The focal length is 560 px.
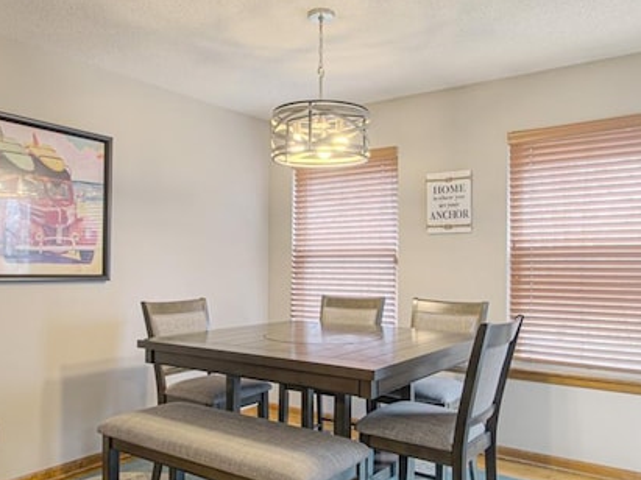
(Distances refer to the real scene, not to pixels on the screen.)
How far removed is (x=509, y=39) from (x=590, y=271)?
143 cm

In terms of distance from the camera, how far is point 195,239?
4230 millimetres

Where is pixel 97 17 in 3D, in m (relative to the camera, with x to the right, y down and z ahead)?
(-1.10, -1.10, 2.90)

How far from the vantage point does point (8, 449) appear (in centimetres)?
304

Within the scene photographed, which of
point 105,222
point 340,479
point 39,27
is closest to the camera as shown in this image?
point 340,479

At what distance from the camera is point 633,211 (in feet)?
10.6

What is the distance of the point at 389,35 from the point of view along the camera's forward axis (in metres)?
3.06

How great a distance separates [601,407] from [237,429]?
91.1 inches

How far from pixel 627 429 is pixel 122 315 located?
3157 millimetres

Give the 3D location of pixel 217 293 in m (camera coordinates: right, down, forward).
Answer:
(-0.80, 0.42, 4.38)

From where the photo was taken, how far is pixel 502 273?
12.1ft

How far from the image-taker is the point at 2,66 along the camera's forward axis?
3127 millimetres

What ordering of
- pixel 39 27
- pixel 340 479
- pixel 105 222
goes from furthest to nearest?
pixel 105 222 > pixel 39 27 > pixel 340 479

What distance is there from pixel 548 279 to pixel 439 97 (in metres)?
1.48

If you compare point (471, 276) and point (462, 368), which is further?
point (471, 276)

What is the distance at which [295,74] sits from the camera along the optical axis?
12.1 ft

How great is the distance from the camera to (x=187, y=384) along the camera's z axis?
10.1 feet

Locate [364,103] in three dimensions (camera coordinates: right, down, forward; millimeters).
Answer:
(335, -1031, 4371)

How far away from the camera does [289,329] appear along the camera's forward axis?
3.06 m

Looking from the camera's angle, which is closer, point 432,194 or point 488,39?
point 488,39

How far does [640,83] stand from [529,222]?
99 centimetres

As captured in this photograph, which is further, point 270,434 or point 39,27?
point 39,27

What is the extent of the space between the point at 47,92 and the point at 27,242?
88 centimetres
